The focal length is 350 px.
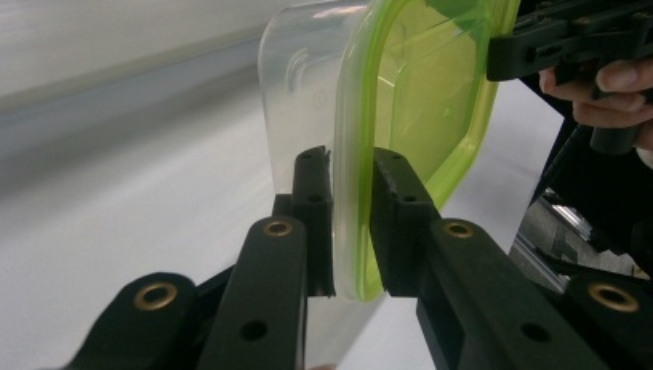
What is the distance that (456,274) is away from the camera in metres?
0.06

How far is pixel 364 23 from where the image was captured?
93 mm

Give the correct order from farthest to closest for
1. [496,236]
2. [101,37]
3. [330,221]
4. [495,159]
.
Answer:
[495,159] → [496,236] → [101,37] → [330,221]

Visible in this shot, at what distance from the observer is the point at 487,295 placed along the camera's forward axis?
0.06m

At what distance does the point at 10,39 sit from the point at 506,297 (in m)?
0.26

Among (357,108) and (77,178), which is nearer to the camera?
(357,108)

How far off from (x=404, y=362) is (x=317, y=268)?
0.478ft

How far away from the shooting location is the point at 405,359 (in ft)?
0.65

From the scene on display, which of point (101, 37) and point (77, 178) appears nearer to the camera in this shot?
point (77, 178)

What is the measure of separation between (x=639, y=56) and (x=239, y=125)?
232 mm

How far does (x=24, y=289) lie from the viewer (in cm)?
14.4

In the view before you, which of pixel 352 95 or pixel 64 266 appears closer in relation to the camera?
pixel 352 95

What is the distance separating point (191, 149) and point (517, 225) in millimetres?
277

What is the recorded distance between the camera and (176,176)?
200 millimetres

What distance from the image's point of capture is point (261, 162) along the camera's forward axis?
23.0 centimetres

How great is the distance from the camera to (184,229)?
185mm

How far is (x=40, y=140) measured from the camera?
17.9 centimetres

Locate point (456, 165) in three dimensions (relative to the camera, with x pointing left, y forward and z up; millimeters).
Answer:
(-82, 218, 12)

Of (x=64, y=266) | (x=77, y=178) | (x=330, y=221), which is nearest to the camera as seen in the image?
(x=330, y=221)

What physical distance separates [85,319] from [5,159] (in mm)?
90

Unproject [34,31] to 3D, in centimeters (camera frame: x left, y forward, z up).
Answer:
(16.6, 19.5, 8.7)

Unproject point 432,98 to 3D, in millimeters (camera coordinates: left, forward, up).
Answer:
(-57, 186, 46)

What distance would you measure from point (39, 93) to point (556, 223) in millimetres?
1721
